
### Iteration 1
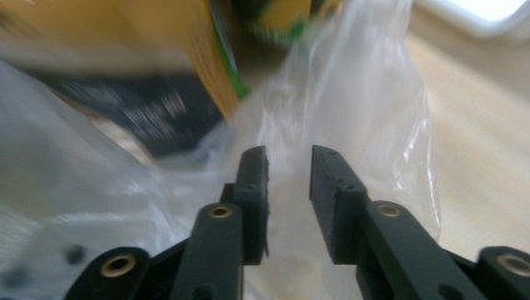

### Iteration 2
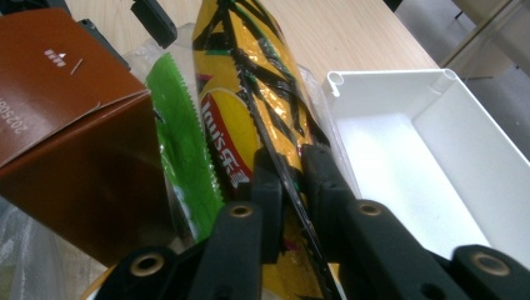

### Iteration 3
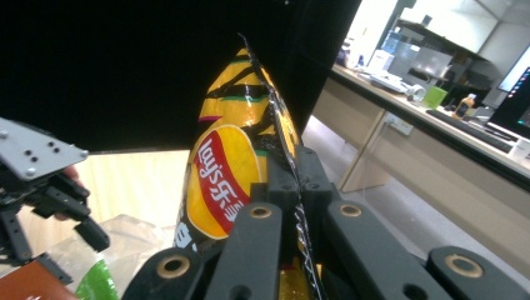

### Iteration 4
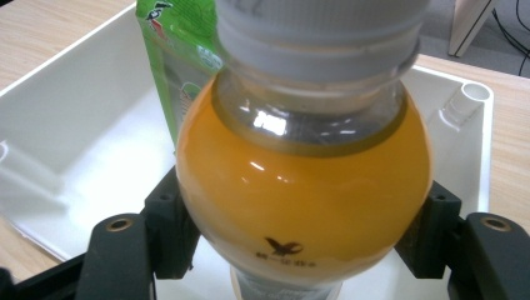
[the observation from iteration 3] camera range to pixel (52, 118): 39 inches
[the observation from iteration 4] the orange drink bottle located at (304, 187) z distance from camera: 2 inches
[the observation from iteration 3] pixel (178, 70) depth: 46 inches
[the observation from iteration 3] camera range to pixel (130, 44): 40 inches
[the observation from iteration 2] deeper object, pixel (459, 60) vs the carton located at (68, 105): pixel (459, 60)
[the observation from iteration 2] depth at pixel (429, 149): 15 inches
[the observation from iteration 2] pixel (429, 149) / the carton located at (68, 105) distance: 16 inches
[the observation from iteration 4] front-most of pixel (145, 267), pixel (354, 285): pixel (145, 267)
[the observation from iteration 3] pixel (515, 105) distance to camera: 59 inches
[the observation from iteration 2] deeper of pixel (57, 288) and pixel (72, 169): pixel (57, 288)
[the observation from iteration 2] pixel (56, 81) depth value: 3 inches
